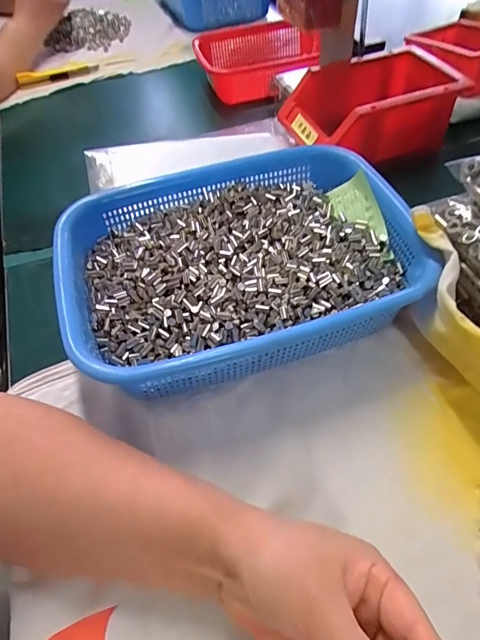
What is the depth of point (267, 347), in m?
0.339
